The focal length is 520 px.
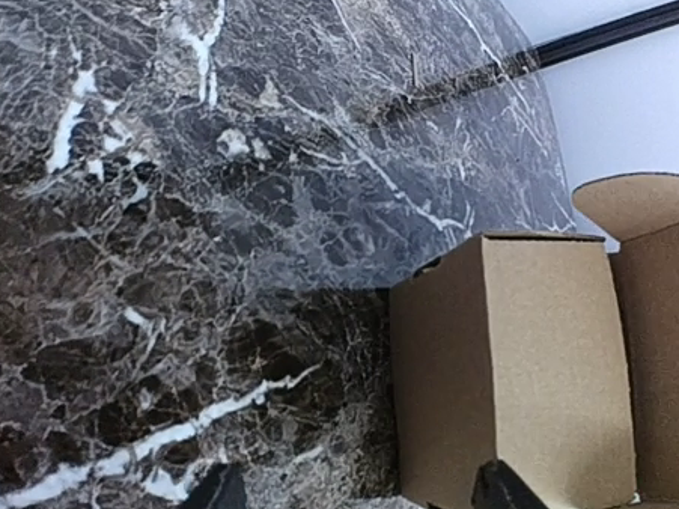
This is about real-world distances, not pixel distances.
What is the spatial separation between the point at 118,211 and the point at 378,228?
14.9 centimetres

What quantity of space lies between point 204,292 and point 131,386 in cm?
4.3

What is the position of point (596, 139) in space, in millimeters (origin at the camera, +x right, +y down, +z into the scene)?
(417, -181, 749)

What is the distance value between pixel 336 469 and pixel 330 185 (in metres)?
0.131

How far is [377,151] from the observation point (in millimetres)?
287

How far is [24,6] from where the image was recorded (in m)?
0.133

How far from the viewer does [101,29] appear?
0.514 ft

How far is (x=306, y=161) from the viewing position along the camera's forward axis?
9.25 inches

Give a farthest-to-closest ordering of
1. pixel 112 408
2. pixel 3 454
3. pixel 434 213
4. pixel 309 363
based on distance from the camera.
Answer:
pixel 434 213 > pixel 309 363 > pixel 112 408 > pixel 3 454

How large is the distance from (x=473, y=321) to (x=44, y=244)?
0.510 feet

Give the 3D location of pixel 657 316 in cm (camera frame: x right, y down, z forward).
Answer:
(15.5, 3.3, 22.0)

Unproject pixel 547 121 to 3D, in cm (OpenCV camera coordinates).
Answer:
(29.4, -18.5, 67.3)

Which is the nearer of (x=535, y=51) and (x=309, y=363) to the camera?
(x=309, y=363)

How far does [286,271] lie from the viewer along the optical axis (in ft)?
0.696

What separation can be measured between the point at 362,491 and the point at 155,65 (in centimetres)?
20.1

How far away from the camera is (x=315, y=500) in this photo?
198 millimetres

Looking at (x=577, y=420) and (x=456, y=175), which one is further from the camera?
(x=456, y=175)

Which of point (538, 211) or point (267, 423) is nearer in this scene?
point (267, 423)

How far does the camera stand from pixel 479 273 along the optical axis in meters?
0.197

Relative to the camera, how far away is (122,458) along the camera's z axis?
0.140m

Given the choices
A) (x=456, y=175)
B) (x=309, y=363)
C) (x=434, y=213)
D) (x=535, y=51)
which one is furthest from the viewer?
(x=535, y=51)

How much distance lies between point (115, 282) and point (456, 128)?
30.7 cm

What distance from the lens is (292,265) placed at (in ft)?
0.708
